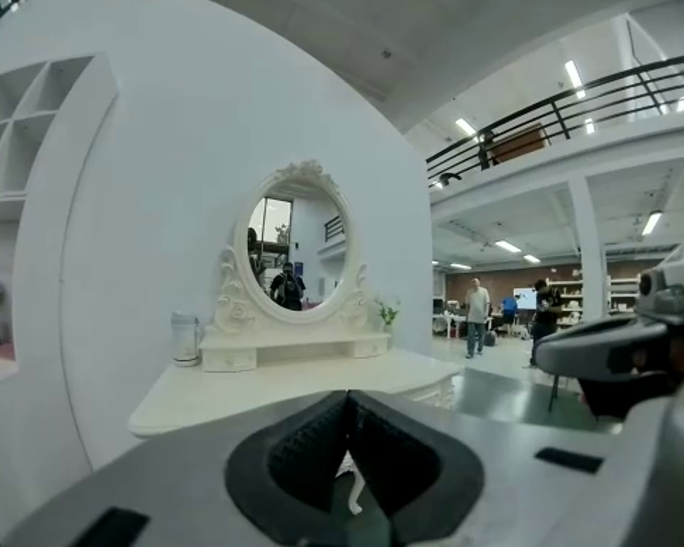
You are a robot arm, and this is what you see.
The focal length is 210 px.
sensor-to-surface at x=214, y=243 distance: 71.0 cm
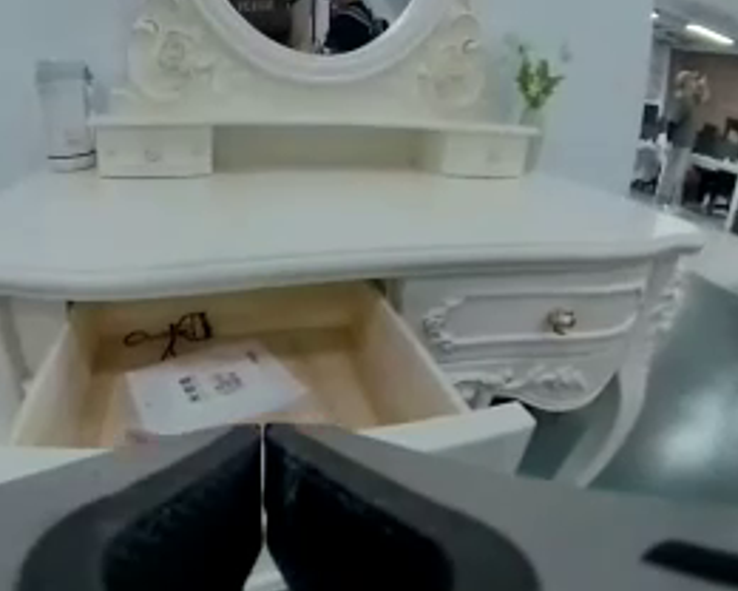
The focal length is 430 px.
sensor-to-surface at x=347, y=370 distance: 46.6 cm
